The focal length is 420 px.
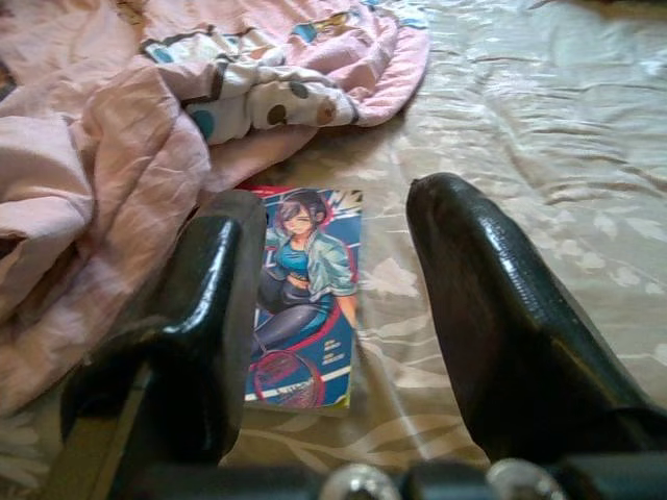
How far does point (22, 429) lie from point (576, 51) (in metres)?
0.86

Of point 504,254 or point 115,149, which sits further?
point 115,149

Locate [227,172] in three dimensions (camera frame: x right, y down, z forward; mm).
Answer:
(-93, -66, 380)

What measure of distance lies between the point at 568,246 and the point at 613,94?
0.36 metres

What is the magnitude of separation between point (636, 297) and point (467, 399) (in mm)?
359

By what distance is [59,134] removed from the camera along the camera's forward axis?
31.9 centimetres

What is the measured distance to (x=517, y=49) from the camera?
0.68 metres

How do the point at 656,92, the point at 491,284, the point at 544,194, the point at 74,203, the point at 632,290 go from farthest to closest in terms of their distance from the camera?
the point at 656,92, the point at 544,194, the point at 632,290, the point at 74,203, the point at 491,284

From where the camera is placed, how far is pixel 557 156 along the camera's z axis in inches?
19.05

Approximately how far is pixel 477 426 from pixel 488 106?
55.9 centimetres

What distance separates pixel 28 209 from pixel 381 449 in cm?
28.3

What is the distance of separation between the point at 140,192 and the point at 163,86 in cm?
8.8

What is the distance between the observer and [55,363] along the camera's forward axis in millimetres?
278

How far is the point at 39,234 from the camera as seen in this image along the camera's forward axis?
9.95 inches

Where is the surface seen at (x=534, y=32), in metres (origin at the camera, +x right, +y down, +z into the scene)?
(0.362, -0.374, 0.731)

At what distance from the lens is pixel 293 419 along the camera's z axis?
0.28 meters

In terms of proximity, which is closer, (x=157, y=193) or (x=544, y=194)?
(x=157, y=193)

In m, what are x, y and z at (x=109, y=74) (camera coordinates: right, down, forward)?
(-0.271, -0.210, 0.513)

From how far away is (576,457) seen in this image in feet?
0.18

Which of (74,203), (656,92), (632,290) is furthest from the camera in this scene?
(656,92)

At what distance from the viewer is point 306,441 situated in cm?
28.2

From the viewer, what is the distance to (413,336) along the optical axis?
1.041 ft
